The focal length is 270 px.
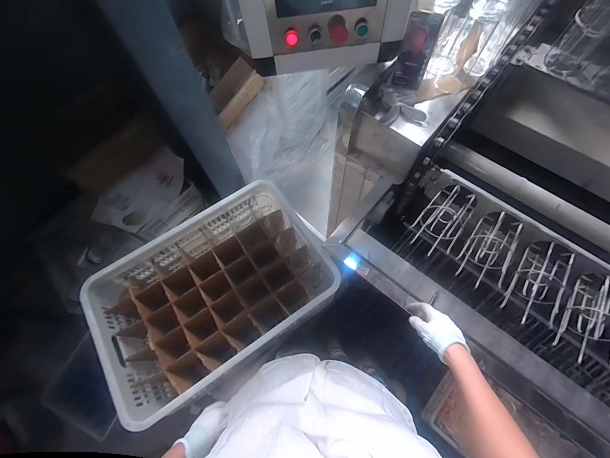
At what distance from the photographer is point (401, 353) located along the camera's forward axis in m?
1.40

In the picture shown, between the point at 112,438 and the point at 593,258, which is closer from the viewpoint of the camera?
the point at 593,258

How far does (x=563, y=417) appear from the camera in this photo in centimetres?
56.7

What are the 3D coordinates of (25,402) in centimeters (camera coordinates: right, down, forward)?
(-149.4, 92.5, 146.5)

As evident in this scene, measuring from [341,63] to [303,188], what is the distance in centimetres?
87.2

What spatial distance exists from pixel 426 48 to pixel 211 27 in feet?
4.36

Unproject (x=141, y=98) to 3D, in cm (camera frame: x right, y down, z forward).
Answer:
(-86.5, -68.7, 145.0)

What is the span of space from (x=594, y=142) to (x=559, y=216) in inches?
12.80

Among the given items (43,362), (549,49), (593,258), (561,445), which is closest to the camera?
(593,258)

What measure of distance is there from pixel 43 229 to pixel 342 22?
5.680ft

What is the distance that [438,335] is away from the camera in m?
0.54

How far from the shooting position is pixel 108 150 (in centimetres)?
149.5

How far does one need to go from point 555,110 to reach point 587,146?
0.458 feet

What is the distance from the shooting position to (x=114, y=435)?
1369 millimetres

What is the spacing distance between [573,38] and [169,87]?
1131mm

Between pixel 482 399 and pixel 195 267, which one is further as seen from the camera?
pixel 195 267

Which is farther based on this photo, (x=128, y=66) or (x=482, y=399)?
(x=128, y=66)

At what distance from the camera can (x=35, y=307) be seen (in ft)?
5.02

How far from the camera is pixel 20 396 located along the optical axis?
145.9cm

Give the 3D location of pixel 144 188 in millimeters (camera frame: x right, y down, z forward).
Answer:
(-905, -230, 1552)

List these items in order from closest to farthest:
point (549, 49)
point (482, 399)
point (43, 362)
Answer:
point (482, 399), point (549, 49), point (43, 362)

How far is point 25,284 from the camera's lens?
143.7cm

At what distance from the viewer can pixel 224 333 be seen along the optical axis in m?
0.73
